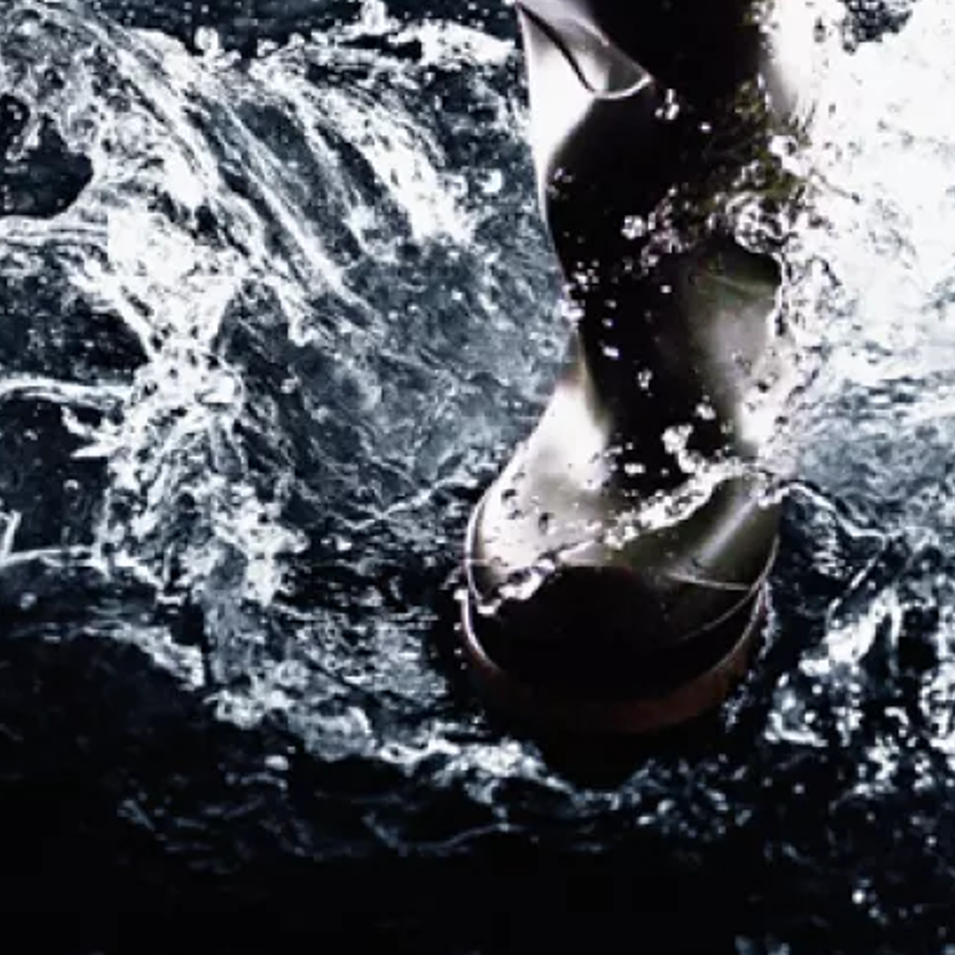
the boot toe seen at 616,607 distance from lens (m):
1.3
measured depth of the boot seen at 654,235 (m):
1.3
the boot toe seen at 616,607 width across (m):
0.1
